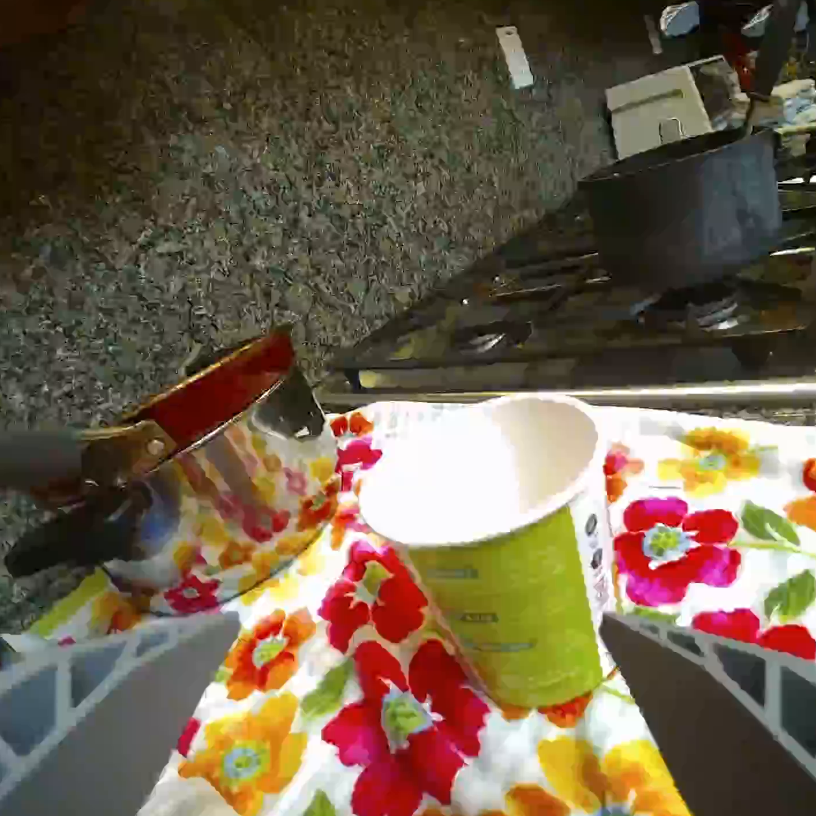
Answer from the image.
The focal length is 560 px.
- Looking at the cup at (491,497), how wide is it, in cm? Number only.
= 6.6
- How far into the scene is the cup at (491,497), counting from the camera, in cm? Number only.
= 22.5
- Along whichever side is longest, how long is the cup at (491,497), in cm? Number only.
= 11.3
